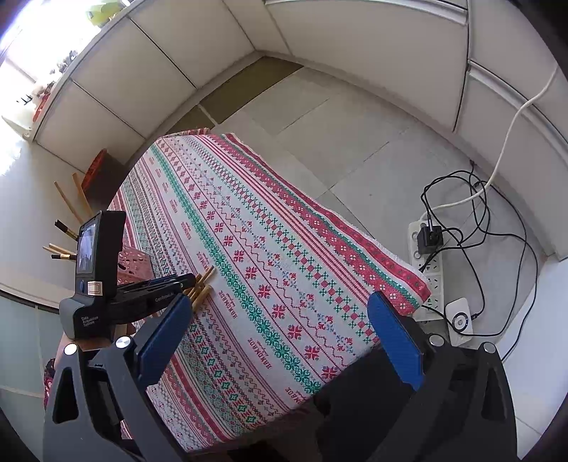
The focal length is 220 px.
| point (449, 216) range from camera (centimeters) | 40 |
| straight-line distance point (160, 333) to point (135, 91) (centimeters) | 124 |
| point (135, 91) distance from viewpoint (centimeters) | 75 |
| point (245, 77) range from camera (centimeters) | 95 |
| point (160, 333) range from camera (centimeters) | 7 |
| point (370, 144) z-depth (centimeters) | 54 |
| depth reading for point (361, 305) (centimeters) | 19 |
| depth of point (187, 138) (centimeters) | 43 |
